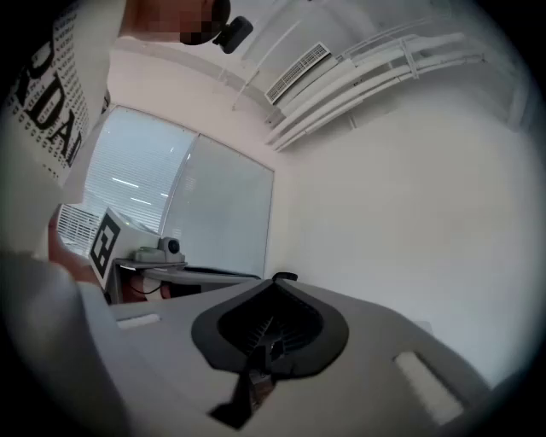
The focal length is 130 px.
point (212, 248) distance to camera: 1.21 m
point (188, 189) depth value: 1.15 m
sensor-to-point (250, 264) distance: 1.44 m
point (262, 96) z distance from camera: 1.73 m
